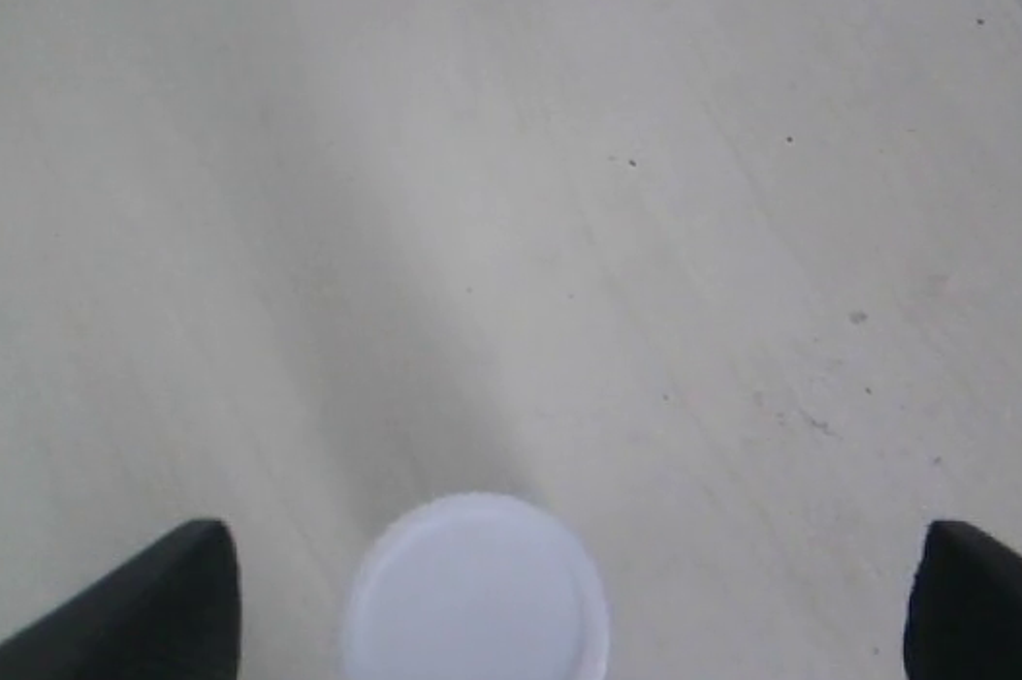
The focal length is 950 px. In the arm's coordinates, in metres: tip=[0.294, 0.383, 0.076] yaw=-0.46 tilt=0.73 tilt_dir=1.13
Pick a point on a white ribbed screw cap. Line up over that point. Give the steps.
White ribbed screw cap: at (478, 632)
Going straight down, the gripper lands at: (582, 592)
Error right in the picture ~ -0.014 m
Error up in the picture ~ -0.005 m
Picture right, in the arm's axes = (cos(yaw), sin(yaw)) = (cos(-0.46), sin(-0.46)) = (0.896, -0.444)
Picture up, in the arm's axes = (-sin(yaw), cos(yaw)) = (0.444, 0.896)
Move = error right * picture right + error up * picture up = -0.014 * (0.896, -0.444) + (-0.005) * (0.444, 0.896) = (-0.015, 0.002) m
Target = tip + move = (0.294, 0.383) + (-0.015, 0.002) = (0.279, 0.385) m
Length of the move = sqrt((-0.015)**2 + 0.002**2) = 0.015 m
Lined up before moving (within 0.02 m)? 0.015 < 0.02, so yes
